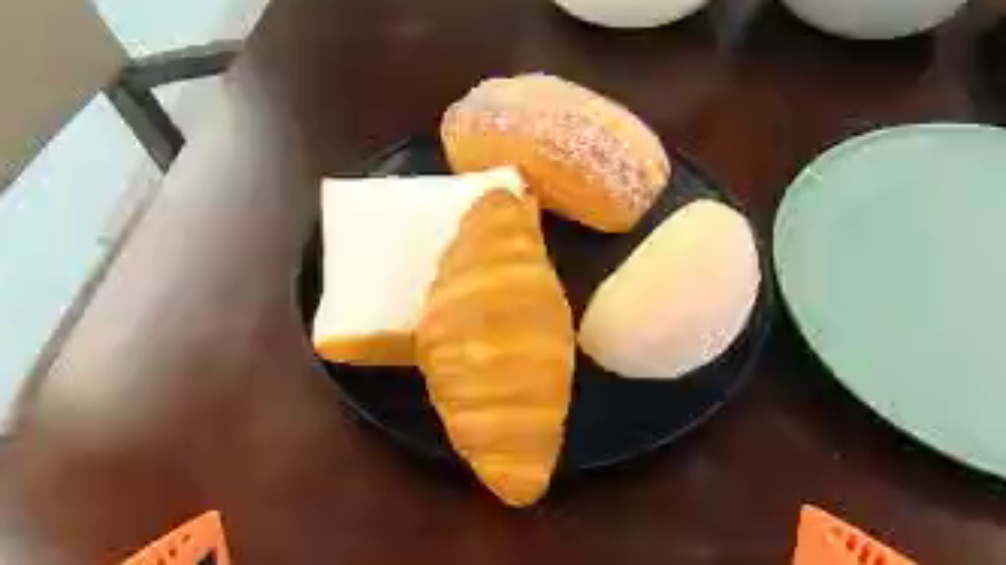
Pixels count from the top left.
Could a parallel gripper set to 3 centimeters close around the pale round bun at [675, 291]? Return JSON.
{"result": false}

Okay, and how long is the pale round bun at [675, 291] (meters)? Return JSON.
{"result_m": 0.101}

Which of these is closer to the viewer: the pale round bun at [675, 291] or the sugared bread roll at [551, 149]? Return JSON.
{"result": "pale round bun"}

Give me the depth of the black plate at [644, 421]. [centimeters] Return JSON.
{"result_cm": 34.7}

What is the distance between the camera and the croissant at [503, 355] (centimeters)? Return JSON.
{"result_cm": 29.6}

